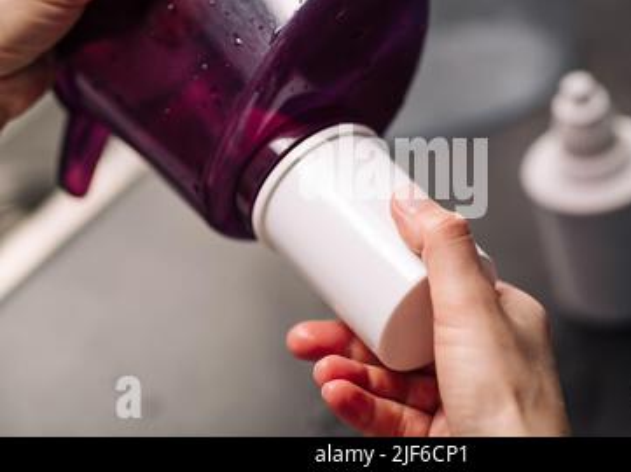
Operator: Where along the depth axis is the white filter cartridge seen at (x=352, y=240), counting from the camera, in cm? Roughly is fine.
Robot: 71 centimetres
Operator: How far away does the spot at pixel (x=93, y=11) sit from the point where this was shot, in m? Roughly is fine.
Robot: 0.79 metres
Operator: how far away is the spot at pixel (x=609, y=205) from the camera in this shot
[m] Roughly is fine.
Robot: 0.91 metres
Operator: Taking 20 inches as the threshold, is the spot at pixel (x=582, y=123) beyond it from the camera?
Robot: yes
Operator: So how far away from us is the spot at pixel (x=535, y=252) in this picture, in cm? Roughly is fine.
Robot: 99 centimetres
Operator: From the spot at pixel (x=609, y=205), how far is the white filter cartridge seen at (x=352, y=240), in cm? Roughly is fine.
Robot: 23 centimetres
